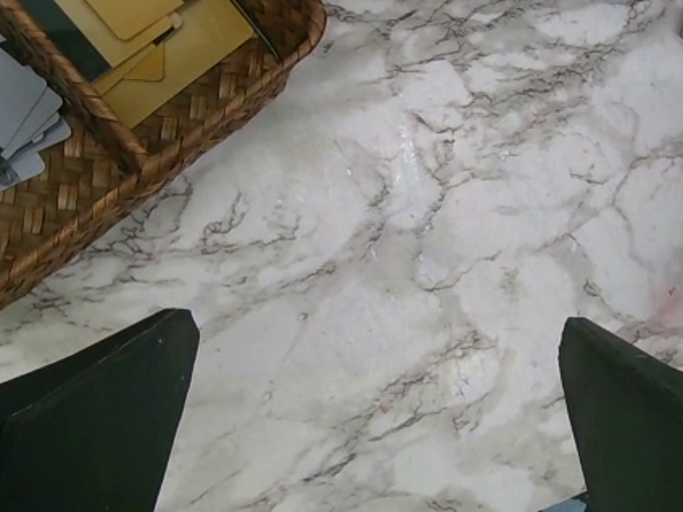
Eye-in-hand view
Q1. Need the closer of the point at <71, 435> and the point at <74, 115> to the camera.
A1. The point at <71, 435>

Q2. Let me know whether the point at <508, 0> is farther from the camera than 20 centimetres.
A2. Yes

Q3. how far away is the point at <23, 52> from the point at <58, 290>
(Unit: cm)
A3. 10.4 centimetres

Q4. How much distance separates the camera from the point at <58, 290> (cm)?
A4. 29.5 centimetres

